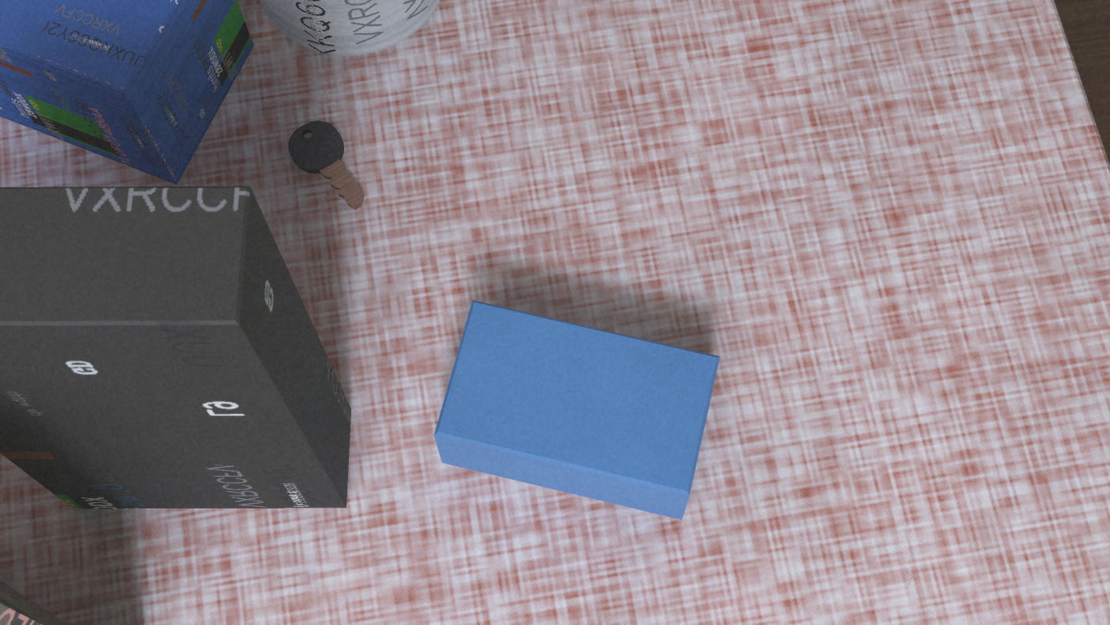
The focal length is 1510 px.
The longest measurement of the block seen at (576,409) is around 8.6cm.
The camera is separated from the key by 57.1cm.
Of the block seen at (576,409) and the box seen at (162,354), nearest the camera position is the box.
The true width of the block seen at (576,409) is 5.8cm.
